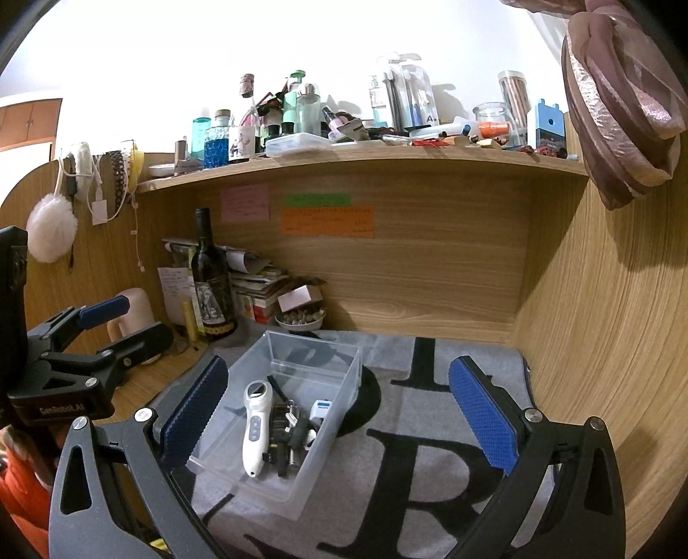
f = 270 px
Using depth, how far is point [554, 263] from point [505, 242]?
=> 14.1cm.
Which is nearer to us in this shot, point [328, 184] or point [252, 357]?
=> Point [252, 357].
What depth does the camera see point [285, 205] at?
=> 55.9cm.
